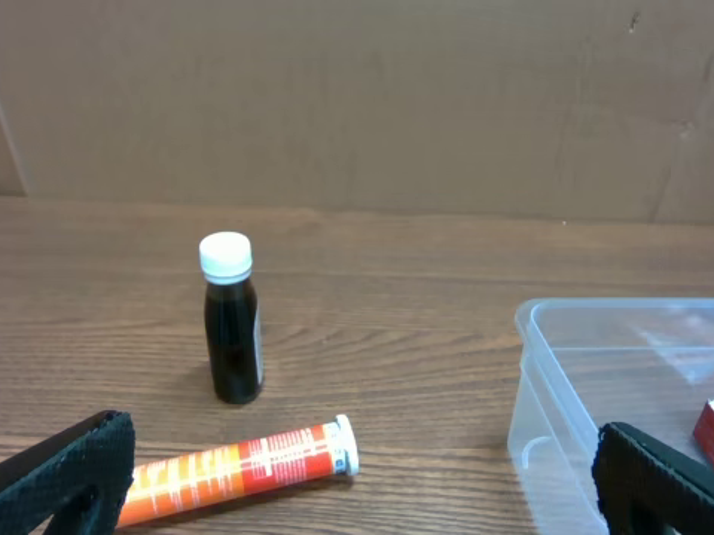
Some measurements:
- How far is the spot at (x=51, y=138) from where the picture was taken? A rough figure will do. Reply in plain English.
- About 0.59 meters.
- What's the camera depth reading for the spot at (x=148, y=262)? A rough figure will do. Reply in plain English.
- 0.49 meters or so.
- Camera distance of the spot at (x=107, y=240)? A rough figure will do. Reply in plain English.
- Roughly 0.53 meters from the viewpoint.
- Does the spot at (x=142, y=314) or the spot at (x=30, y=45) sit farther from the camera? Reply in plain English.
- My answer is the spot at (x=30, y=45).
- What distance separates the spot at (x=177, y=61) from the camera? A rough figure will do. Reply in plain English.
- It's about 0.54 meters away.
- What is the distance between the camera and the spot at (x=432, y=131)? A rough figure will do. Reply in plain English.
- The depth is 0.57 meters.
